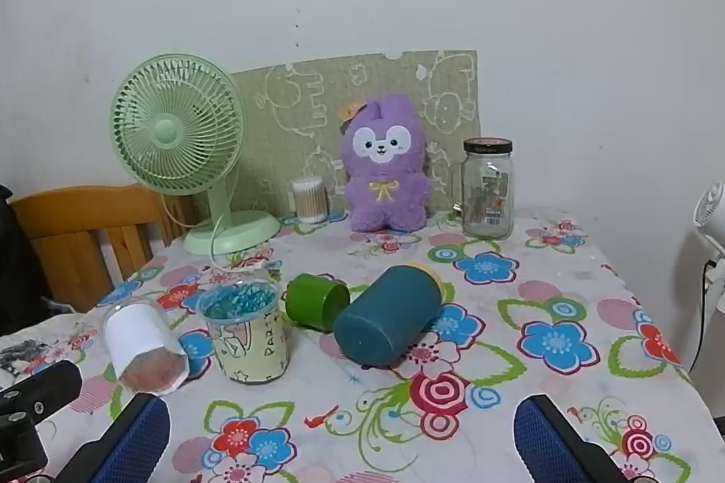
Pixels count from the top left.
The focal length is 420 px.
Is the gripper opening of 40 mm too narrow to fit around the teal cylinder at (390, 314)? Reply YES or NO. YES
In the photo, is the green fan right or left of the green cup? left
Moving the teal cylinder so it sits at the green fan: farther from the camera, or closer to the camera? farther
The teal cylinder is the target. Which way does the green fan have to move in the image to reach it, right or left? right
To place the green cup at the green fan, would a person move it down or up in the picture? up
